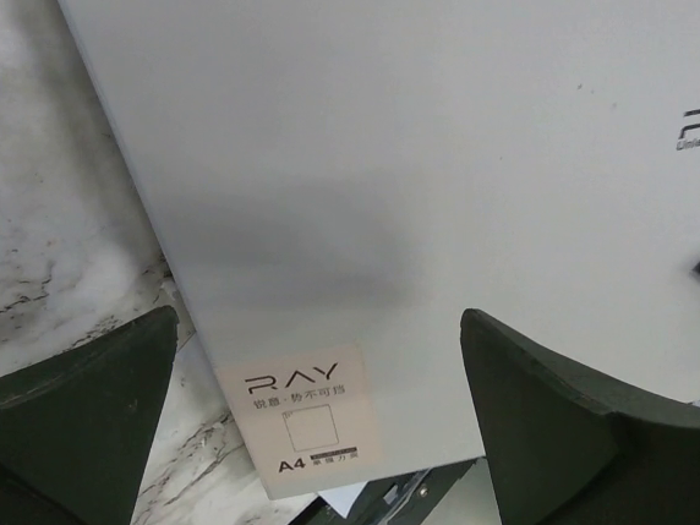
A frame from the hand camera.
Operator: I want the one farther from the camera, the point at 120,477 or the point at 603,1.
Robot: The point at 603,1
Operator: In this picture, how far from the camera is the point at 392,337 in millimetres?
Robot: 188 mm
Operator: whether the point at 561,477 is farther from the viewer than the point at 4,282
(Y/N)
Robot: N
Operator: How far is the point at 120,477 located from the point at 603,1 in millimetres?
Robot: 179 mm
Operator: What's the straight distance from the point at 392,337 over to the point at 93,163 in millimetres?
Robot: 122 mm
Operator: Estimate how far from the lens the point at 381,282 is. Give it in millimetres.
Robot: 175 mm
